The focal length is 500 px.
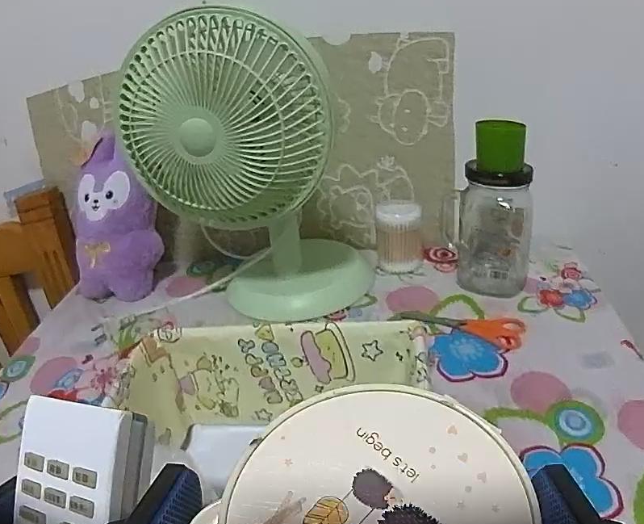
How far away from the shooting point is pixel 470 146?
61.0cm

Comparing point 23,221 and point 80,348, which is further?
point 23,221

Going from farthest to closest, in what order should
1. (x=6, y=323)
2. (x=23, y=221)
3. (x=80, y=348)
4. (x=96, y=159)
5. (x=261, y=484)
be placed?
(x=6, y=323), (x=23, y=221), (x=96, y=159), (x=80, y=348), (x=261, y=484)

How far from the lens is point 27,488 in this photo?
12.4 centimetres

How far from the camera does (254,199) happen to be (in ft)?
1.463

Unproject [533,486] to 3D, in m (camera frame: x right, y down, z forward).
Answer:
(0.049, 0.051, 0.100)

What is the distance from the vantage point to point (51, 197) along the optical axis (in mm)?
657

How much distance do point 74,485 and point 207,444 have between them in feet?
0.830

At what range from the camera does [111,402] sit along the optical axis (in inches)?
11.16

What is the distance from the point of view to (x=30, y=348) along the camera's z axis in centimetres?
54.4

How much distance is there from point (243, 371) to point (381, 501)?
258mm

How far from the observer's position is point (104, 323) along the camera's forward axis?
0.573 meters

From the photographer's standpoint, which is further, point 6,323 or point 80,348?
point 6,323

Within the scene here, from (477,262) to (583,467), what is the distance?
25.8cm

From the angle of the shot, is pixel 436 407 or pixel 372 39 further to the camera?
pixel 372 39

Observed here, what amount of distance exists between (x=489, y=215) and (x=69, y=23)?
1.997 ft

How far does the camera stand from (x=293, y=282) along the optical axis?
0.559 metres

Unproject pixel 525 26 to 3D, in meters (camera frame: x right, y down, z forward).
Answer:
(0.241, -0.303, 0.533)

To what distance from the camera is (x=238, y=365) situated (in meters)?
0.346

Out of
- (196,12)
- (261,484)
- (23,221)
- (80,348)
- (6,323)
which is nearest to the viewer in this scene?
(261,484)

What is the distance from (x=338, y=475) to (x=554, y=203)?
0.621m

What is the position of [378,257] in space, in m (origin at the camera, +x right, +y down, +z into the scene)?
(0.069, -0.006, 0.614)

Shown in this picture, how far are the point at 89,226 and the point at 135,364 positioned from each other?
34.9cm
